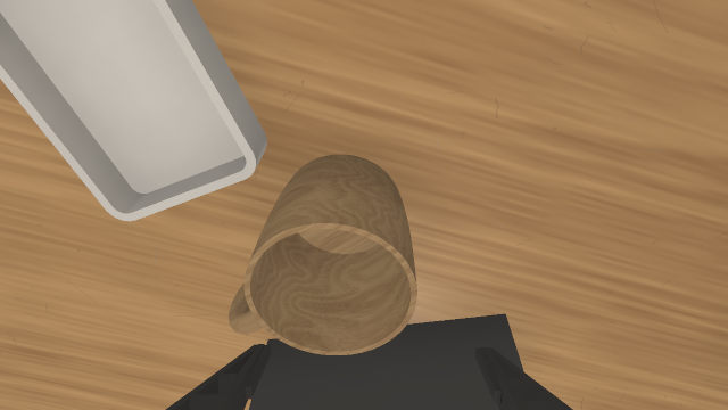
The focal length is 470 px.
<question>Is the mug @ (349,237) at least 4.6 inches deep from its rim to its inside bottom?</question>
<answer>no</answer>
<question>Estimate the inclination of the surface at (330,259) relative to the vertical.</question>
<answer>approx. 8 deg</answer>
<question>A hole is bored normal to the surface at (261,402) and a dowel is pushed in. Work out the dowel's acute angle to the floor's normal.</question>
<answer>approx. 90 deg</answer>
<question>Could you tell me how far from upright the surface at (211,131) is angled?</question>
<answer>approx. 90 deg</answer>
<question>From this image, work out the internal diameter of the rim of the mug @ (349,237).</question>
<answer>approx. 2.6 inches</answer>
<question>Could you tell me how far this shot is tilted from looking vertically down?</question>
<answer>approx. 31 deg</answer>
